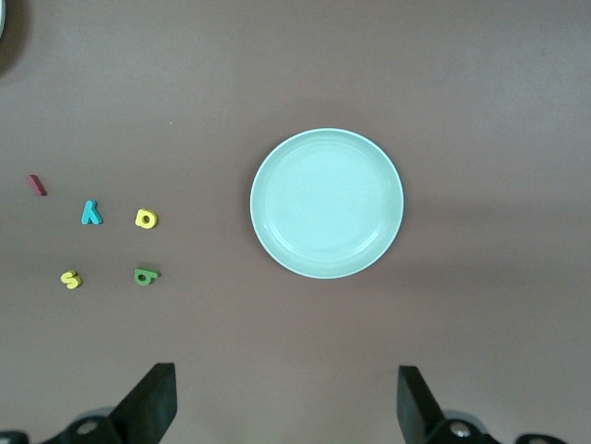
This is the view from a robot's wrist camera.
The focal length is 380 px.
hand lateral shift for the blue plate near (326, 199): Right by 3 centimetres.
the blue plate near (326, 199) offset above or below gripper aim (wrist camera): Up by 7 centimetres.
fingertip plane to the blue plate near (326, 199): 36 centimetres.
